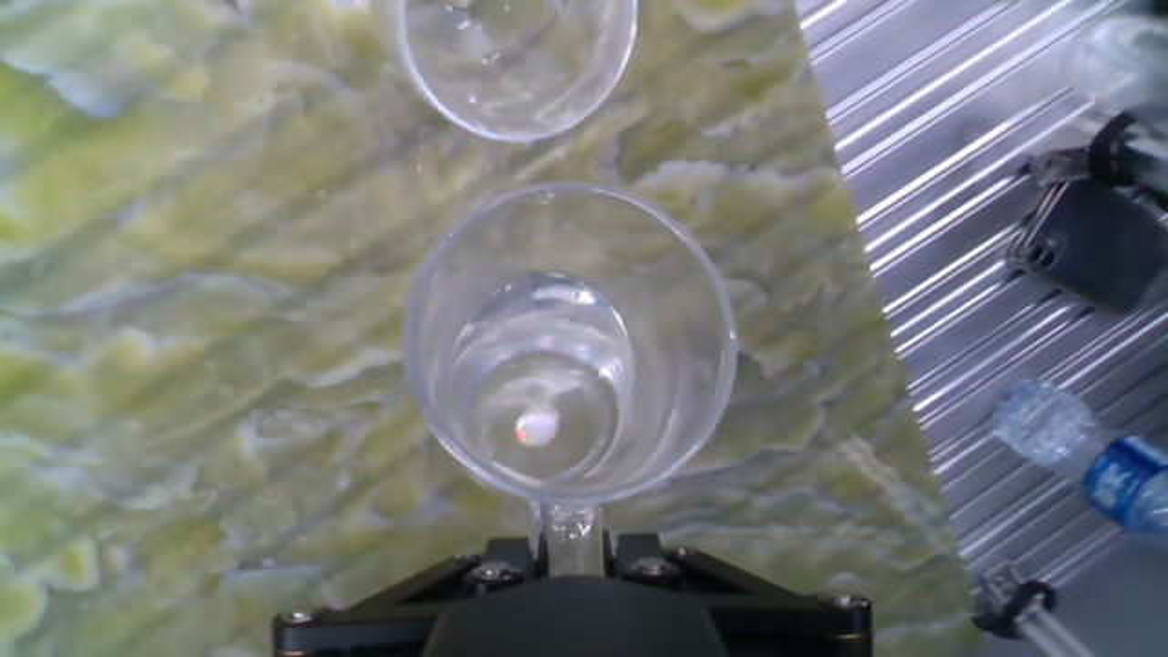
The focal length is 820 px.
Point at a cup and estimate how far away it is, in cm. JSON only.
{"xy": [513, 62], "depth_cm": 40.6}
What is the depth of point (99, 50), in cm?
34.5
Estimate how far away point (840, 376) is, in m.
0.588
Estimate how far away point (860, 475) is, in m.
0.646
